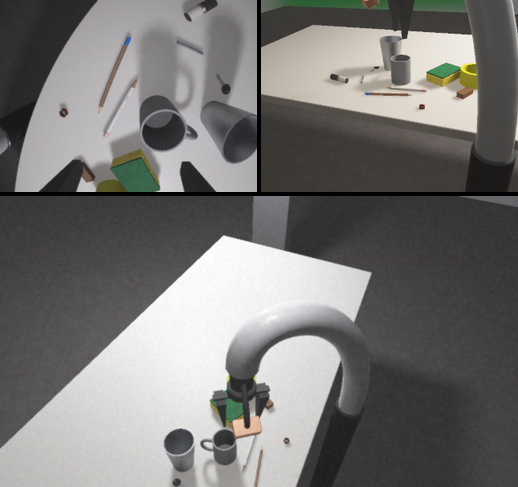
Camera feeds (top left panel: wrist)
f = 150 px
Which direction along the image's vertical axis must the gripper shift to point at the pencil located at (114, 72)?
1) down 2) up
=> 2)
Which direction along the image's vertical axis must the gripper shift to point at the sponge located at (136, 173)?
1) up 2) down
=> 2)
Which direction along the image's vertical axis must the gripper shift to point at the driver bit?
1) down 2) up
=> 2)
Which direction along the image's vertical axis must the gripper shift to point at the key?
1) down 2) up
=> 2)
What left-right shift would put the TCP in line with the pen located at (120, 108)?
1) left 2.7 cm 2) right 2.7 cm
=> 1)
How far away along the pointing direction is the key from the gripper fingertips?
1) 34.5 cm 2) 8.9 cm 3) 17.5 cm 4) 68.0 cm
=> 3)
